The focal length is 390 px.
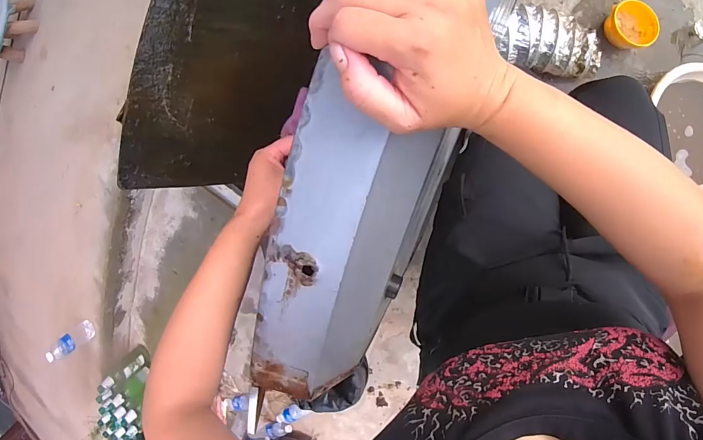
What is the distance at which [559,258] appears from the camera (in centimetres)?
40.8

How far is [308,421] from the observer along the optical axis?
141.6 centimetres

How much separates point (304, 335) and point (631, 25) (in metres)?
1.061

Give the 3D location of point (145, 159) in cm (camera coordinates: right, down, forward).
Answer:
(-27.2, -8.4, 45.8)

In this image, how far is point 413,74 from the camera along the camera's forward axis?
0.572 feet

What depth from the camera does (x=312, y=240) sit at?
0.828 ft

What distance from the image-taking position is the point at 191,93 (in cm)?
45.9

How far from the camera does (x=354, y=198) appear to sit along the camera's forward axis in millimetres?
238

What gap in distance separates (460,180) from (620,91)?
28.4 cm

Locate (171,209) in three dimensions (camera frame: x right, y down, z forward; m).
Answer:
(-0.522, -0.042, 1.046)

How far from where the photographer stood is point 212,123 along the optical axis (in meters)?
0.495

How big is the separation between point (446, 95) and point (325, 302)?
0.157 metres

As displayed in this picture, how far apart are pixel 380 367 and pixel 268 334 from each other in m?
1.012

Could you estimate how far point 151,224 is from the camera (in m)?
1.085

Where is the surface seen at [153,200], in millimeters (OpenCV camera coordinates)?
(-592, -72, 1056)

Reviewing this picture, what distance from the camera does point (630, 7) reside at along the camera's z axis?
66.8 centimetres
